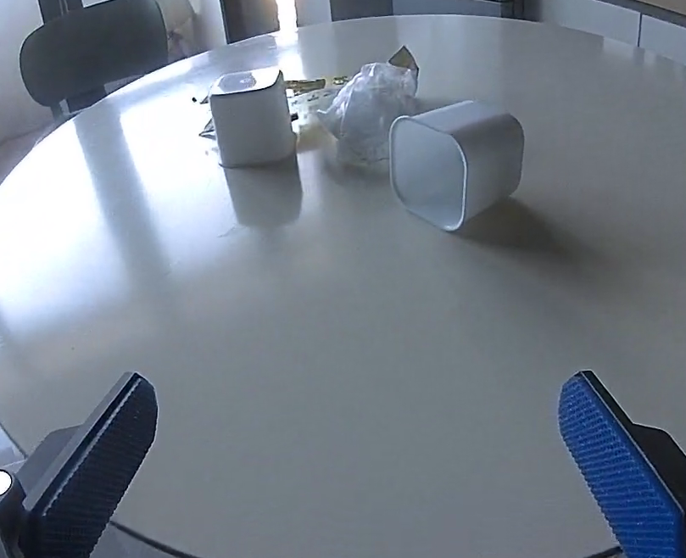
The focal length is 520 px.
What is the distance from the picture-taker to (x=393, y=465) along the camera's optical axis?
0.619 feet

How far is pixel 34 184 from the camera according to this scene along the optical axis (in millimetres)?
418

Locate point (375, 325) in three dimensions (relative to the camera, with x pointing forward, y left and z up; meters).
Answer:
(0.247, -0.015, -0.022)

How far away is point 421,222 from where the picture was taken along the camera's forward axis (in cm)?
30.6

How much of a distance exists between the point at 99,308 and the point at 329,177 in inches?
6.97

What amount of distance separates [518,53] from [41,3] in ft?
6.212

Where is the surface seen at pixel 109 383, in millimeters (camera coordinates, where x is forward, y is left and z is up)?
(233, 113, -52)

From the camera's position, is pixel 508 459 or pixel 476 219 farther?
pixel 476 219

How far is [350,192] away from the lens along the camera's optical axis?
1.114ft

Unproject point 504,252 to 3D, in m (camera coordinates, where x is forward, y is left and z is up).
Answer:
(0.276, -0.088, 0.014)

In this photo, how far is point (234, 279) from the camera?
0.285 meters

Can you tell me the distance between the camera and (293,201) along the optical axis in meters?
0.341

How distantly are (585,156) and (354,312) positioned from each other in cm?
22.4

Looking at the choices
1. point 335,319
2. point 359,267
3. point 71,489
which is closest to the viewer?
point 71,489

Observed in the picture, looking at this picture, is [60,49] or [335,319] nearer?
[335,319]

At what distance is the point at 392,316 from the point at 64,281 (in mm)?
208

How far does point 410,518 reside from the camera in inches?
6.73

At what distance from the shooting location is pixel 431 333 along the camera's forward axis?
0.782 ft

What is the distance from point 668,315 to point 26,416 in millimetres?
321

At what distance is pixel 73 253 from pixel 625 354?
334mm

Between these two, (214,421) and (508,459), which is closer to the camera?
(508,459)

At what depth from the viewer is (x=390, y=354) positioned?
9.14 inches

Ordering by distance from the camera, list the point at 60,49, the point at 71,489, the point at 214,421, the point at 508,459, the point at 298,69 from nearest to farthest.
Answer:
the point at 71,489 < the point at 508,459 < the point at 214,421 < the point at 298,69 < the point at 60,49
